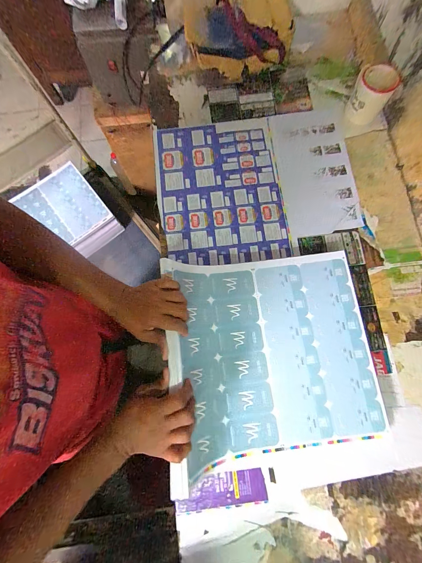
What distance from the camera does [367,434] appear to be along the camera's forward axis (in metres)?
0.413

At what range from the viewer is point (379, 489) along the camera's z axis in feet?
1.450

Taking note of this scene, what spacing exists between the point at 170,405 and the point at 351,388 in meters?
0.342

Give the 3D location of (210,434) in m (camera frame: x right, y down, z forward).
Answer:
(0.000, 0.266, 0.398)

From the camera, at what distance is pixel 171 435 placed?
1.071 feet

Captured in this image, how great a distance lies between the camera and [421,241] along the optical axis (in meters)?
0.539

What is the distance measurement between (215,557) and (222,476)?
0.129 metres

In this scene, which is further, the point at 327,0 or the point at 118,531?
the point at 327,0

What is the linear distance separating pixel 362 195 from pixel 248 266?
347mm

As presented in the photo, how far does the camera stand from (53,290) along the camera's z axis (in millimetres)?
333

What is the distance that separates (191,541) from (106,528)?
24.5cm

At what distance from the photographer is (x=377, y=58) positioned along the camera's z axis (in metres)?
0.592

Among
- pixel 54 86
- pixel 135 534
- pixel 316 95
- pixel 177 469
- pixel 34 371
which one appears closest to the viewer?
pixel 34 371

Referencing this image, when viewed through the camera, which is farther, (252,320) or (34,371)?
(252,320)

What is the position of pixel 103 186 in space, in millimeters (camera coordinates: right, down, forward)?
(-636, -560, 1357)

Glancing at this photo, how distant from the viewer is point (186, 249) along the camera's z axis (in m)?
0.548

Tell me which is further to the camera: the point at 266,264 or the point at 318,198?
the point at 318,198

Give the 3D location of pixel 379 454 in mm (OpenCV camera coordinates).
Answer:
(335, 344, 457)

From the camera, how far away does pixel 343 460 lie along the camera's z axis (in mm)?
454

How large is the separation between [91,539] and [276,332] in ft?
2.007

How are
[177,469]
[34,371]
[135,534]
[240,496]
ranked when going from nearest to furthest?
1. [34,371]
2. [177,469]
3. [240,496]
4. [135,534]

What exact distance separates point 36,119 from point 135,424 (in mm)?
2368

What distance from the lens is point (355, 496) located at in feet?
1.438
